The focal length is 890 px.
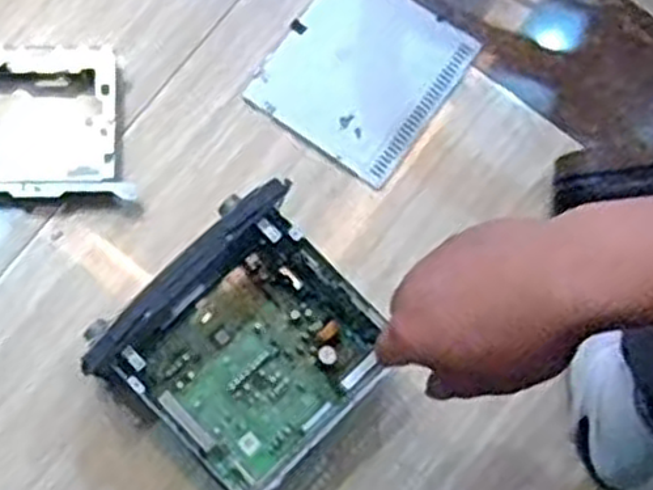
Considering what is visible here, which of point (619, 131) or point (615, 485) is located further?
point (619, 131)

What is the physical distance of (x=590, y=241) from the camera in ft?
1.257

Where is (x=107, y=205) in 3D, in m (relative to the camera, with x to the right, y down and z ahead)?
(-0.199, -0.036, 0.794)

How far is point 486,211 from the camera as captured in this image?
839mm

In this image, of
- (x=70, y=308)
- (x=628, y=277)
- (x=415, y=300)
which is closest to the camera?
(x=628, y=277)

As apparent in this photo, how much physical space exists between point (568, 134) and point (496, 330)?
51.8 centimetres

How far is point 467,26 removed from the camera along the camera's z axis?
89.1 centimetres

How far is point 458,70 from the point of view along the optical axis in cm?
87.4

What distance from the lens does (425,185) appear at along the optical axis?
0.843 metres

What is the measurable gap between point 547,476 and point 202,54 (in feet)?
1.621

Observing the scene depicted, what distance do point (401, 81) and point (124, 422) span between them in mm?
405

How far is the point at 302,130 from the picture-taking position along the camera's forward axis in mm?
847

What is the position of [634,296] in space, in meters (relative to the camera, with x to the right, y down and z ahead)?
(0.120, 0.021, 0.375)

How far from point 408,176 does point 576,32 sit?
0.217 m

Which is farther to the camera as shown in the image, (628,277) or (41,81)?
(41,81)

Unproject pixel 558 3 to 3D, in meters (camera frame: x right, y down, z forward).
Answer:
(0.218, -0.230, 0.913)

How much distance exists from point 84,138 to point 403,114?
0.970 feet

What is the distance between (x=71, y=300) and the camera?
0.773 m

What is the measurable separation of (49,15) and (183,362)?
1.143ft

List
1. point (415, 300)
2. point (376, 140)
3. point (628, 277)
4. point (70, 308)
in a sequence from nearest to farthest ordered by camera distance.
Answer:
point (628, 277), point (415, 300), point (70, 308), point (376, 140)

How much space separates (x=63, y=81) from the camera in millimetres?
816

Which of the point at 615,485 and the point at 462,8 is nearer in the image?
the point at 615,485

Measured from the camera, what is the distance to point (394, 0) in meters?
0.886
